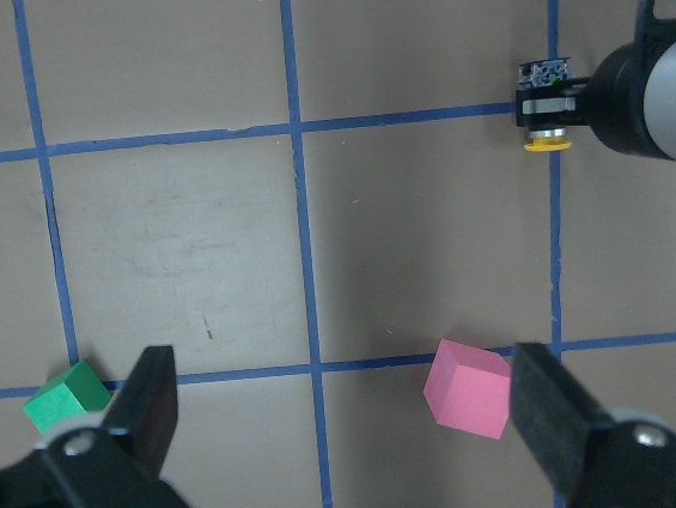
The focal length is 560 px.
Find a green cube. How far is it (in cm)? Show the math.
Pixel: (75, 391)
Edge pixels: (52, 378), (74, 415)
Apparent size = √((74 − 52)² + (415 − 378)²) = 43 px
Real size ≈ 4.1 cm
Depth = focal length × real size / apparent size = 560 × 4.1 / 43 = 53.4 cm
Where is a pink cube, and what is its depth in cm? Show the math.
Pixel: (467, 387)
Edge pixels: (459, 428), (480, 348)
Apparent size = √((480 − 459)² + (428 − 348)²) = 83 px
Real size ≈ 7.7 cm
Depth = focal length × real size / apparent size = 560 × 7.7 / 83 = 52.0 cm
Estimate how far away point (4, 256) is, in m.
0.538
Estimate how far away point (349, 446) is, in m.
0.574
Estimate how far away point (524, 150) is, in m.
0.520
